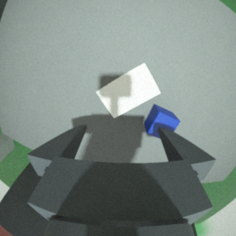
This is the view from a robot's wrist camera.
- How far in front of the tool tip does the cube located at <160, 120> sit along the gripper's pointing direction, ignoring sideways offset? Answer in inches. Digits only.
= 0.9
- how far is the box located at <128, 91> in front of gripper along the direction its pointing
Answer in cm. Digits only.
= 4.6
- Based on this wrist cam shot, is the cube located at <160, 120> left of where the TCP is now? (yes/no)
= No.
